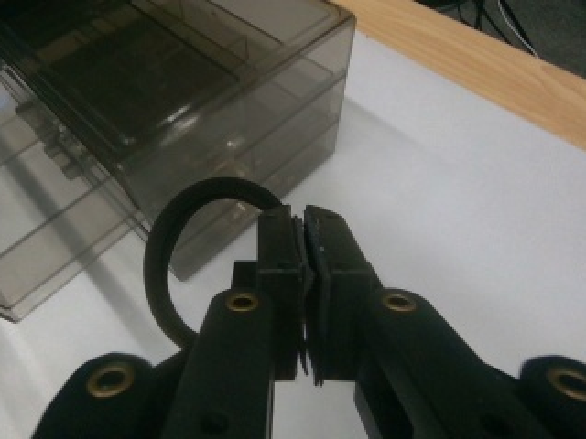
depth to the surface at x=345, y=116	30 cm
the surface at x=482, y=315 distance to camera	22 cm
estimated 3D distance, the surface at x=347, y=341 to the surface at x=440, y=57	35 cm
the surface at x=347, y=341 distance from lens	8 cm
